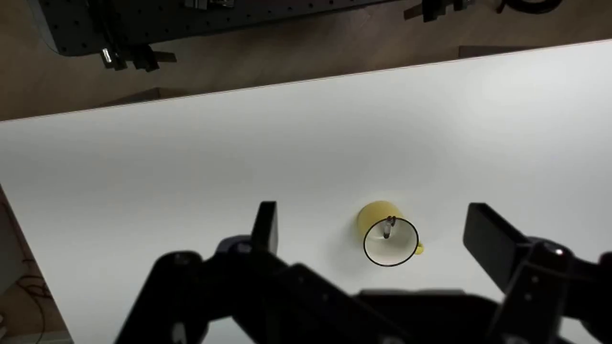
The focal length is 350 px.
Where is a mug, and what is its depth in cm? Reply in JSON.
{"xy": [374, 215], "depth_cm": 61.0}
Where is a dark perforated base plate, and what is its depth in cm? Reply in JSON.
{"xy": [215, 21], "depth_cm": 51.2}
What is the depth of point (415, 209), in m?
0.666
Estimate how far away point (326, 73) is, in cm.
131.6
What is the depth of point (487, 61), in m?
0.578
